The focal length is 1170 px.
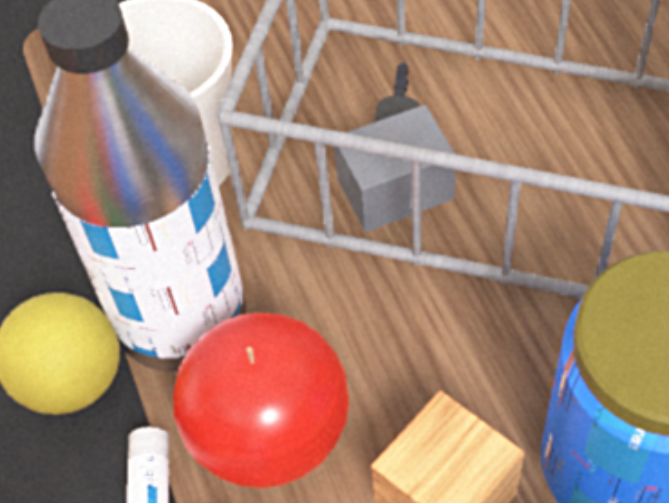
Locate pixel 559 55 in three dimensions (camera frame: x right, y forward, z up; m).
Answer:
(0.129, 0.666, 0.112)

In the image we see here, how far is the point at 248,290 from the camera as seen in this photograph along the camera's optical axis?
610 mm

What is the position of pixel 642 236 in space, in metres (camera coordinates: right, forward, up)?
(0.163, 0.613, 0.008)

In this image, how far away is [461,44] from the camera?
26.96 inches

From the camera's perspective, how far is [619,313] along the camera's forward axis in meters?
0.445

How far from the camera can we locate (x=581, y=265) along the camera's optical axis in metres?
0.605

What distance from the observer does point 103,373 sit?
1.808 feet

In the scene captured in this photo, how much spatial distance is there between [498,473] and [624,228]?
0.596 ft

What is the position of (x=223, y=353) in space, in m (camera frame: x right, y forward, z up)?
(-0.048, 0.509, -0.044)

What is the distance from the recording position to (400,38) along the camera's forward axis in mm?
692

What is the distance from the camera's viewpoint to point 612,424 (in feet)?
1.441

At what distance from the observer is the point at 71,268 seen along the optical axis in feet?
2.048

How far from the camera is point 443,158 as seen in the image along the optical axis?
1.744 ft
